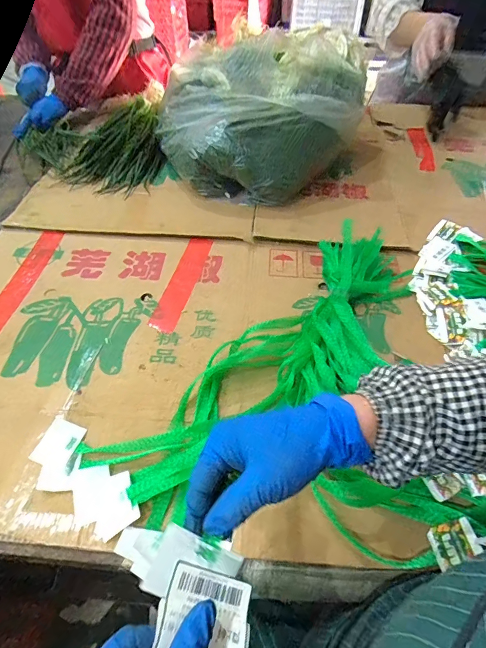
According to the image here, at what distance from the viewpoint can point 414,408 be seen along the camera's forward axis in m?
0.275

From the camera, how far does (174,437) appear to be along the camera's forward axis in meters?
0.467

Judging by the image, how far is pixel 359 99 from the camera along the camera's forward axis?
804mm

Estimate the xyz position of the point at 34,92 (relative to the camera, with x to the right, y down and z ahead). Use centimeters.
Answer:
(-57.2, -63.7, 106.6)

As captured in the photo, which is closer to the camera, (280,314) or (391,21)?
(280,314)

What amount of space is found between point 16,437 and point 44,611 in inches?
31.03

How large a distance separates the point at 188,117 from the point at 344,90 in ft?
1.047

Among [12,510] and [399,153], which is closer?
[12,510]

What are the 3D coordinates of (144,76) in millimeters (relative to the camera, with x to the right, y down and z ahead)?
(-287, -721, 1129)

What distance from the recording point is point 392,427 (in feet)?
0.913

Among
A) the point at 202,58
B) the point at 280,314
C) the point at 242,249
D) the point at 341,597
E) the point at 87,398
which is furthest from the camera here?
the point at 202,58

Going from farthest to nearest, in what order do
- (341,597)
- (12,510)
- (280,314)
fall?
(280,314) → (12,510) → (341,597)

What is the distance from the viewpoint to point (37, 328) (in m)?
0.601

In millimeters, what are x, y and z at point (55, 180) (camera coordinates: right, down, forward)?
(-411, -315, 852)

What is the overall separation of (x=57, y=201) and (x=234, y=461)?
0.727m

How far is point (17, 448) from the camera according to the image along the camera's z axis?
483 mm

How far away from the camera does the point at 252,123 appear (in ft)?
2.302

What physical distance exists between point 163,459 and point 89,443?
0.317 ft

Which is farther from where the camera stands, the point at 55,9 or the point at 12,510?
the point at 55,9

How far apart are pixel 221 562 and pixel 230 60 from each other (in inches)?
34.80

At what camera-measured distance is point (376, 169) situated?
868 mm

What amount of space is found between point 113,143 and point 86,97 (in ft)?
0.833

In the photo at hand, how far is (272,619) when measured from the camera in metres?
0.461
